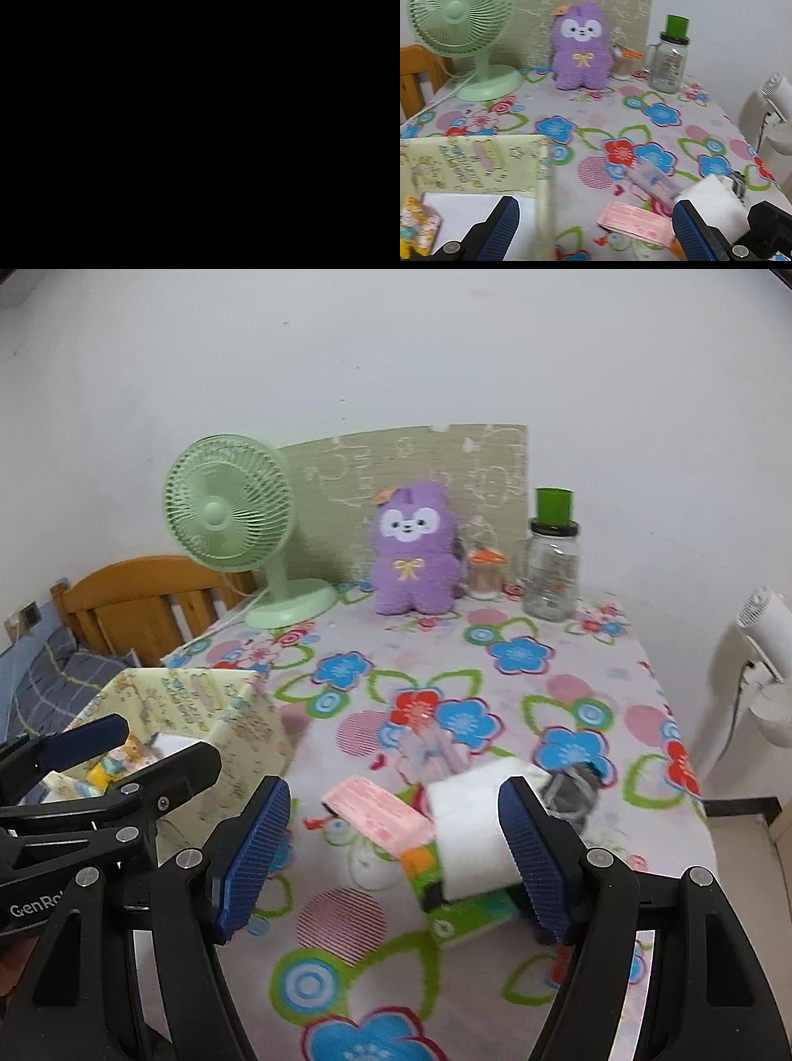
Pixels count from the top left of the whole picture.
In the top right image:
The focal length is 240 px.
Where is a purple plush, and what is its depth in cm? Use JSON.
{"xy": [582, 48], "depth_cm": 49.9}
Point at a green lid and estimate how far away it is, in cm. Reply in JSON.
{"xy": [677, 27], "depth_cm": 46.9}
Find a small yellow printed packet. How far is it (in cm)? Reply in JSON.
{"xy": [414, 227], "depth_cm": 18.6}
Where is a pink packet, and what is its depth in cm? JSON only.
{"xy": [634, 222], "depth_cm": 26.6}
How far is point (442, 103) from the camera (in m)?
0.461
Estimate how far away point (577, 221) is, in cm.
27.3
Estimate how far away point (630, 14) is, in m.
0.568
